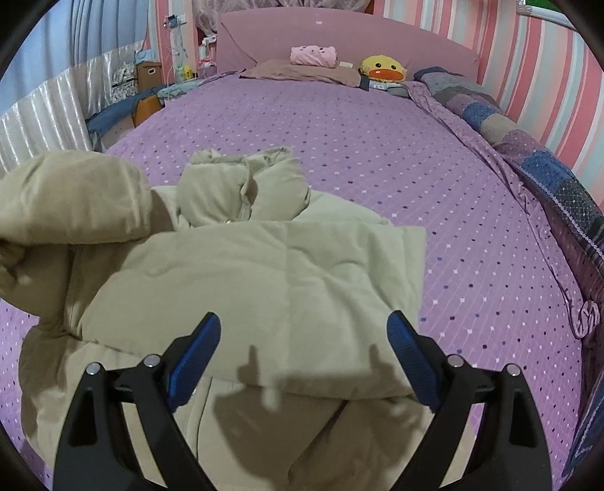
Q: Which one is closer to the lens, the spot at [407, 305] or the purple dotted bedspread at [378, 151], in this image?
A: the spot at [407, 305]
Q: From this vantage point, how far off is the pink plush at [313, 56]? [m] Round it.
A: approximately 1.03 m
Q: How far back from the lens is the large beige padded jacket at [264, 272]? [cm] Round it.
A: approximately 23 cm
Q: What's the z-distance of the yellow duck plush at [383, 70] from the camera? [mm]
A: approximately 1010 mm
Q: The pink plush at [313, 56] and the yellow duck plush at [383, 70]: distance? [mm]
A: approximately 422 mm
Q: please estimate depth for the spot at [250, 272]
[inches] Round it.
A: approximately 9 in
